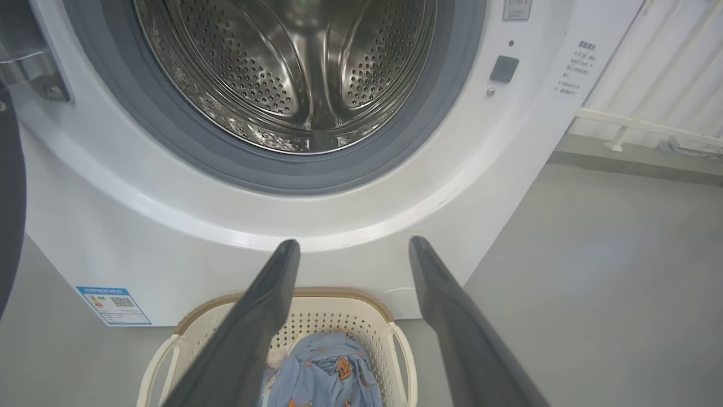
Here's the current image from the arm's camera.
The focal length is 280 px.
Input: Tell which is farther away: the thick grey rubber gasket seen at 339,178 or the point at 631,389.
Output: The point at 631,389
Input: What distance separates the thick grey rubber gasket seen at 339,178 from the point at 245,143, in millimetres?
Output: 117 mm
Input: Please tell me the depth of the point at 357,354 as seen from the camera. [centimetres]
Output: 37.8 cm
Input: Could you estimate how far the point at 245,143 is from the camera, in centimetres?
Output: 32.6 cm
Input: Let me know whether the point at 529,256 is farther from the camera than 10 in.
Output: Yes
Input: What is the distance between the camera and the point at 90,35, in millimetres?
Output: 200 mm
